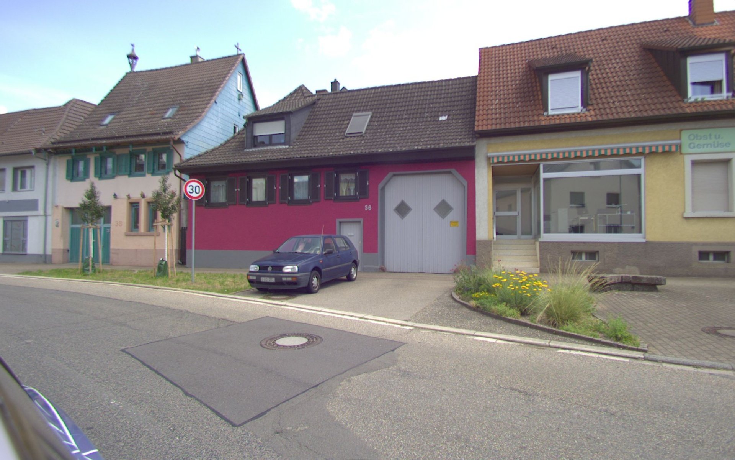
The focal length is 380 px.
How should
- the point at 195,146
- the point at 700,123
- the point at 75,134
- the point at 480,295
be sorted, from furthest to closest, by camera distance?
the point at 75,134, the point at 195,146, the point at 700,123, the point at 480,295

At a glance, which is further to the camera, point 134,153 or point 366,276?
point 134,153

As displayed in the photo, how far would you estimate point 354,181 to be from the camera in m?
15.1

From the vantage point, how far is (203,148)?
19.5 metres

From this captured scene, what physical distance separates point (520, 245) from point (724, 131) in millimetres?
6467

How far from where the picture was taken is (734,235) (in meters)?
11.0

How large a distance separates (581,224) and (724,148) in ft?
13.7

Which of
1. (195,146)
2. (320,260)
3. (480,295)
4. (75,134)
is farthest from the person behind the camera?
(75,134)

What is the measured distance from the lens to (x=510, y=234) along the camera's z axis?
16.8 m

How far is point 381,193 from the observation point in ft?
48.4

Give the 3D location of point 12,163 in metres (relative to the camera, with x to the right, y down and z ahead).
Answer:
(-19.94, -3.64, 21.80)

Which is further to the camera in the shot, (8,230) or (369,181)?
(8,230)

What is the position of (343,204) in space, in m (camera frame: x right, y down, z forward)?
(-0.72, -0.94, 15.09)

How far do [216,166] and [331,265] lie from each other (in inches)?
343

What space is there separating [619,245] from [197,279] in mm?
13467

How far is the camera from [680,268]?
11.3 m

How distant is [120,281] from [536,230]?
14.9 meters

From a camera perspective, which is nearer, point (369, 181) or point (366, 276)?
point (366, 276)

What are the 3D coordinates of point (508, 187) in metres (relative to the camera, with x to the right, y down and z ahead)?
(5.80, -1.57, 15.15)

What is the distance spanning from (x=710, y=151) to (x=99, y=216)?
826 inches

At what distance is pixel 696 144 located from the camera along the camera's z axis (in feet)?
37.2

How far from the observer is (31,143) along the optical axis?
72.2ft

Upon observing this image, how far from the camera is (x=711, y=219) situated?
1118 centimetres
